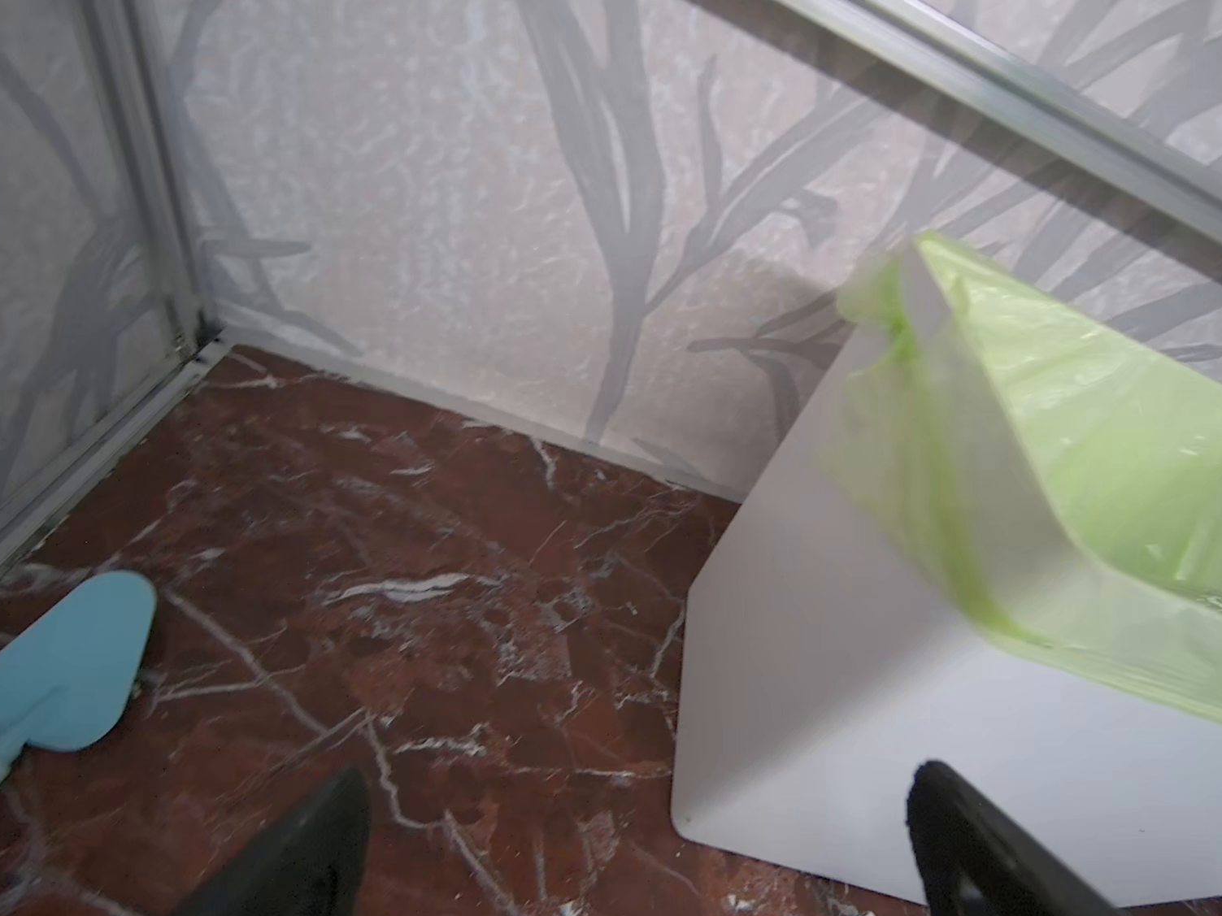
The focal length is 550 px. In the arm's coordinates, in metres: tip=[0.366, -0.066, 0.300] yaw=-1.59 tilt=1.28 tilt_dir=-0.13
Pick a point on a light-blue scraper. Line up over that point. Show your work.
Light-blue scraper: pixel (57, 667)
Spot straight below the gripper: below the picture
Gap right in the picture ≈ -0.234 m
Gap up in the picture ≈ 0.120 m
Picture right, in the arm's axes = (cos(yaw), sin(yaw)) = (cos(-1.59), sin(-1.59)) = (-0.019, -1.000)
Picture up, in the arm's axes = (-sin(yaw), cos(yaw)) = (1.000, -0.019)
Move = gap right * picture right + gap up * picture up = -0.234 * (-0.019, -1.000) + 0.120 * (1.000, -0.019) = (0.124, 0.232) m
Target = tip + move = (0.366, -0.066) + (0.124, 0.232) = (0.490, 0.166) m
Distance to move = sqrt(0.124^2 + 0.232^2) = 0.263 m
Lined up already (within 0.02 m)? 0.263 >= 0.02, so no
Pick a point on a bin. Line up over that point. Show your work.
Bin: pixel (836, 675)
Spot straight below the gripper: below the picture
Gap right in the picture ≈ 0.124 m
Gap up in the picture ≈ 0.083 m
Picture right, in the arm's axes = (cos(yaw), sin(yaw)) = (cos(-1.59), sin(-1.59)) = (-0.019, -1.000)
Picture up, in the arm's axes = (-sin(yaw), cos(yaw)) = (1.000, -0.019)
Move = gap right * picture right + gap up * picture up = 0.124 * (-0.019, -1.000) + 0.083 * (1.000, -0.019) = (0.081, -0.126) m
Target = tip + move = (0.366, -0.066) + (0.081, -0.126) = (0.447, -0.192) m
Distance to move = sqrt(0.081^2 + (-0.126)^2) = 0.150 m
Lined up already (within 0.02 m)? 0.150 >= 0.02, so no
